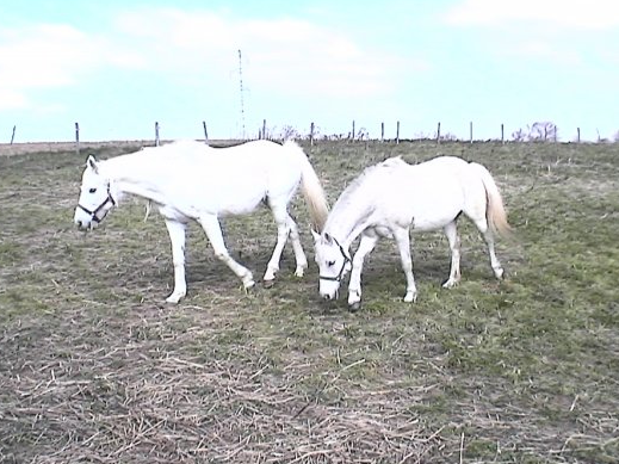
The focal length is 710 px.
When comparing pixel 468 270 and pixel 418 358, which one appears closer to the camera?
pixel 418 358

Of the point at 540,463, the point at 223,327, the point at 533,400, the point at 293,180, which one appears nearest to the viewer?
the point at 540,463

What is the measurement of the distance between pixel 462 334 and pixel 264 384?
6.42 ft

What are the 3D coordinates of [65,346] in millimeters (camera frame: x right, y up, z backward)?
(-2122, -994, -6257)

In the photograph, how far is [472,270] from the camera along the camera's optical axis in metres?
8.42

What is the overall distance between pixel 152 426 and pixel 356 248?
5.32 meters

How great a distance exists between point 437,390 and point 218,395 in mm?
1595

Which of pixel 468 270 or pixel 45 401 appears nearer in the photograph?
pixel 45 401

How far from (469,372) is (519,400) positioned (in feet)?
1.83

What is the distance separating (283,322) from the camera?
666 cm

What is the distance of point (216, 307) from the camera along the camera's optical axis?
7.16 m

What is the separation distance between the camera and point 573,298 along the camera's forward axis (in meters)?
7.25

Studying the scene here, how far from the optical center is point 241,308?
7.12 m

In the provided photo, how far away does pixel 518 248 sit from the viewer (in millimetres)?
9389

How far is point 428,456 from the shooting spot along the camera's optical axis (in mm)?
4323

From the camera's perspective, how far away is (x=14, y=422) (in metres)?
4.86

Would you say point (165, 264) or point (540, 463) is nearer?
point (540, 463)

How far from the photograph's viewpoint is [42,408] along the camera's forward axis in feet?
16.6

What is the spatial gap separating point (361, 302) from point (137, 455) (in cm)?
322

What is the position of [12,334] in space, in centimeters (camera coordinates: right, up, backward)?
(-268, -93, -651)

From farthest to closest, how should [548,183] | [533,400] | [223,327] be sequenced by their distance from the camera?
[548,183]
[223,327]
[533,400]

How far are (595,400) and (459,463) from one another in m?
1.44

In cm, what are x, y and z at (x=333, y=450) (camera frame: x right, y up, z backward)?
(15, -134, -439)
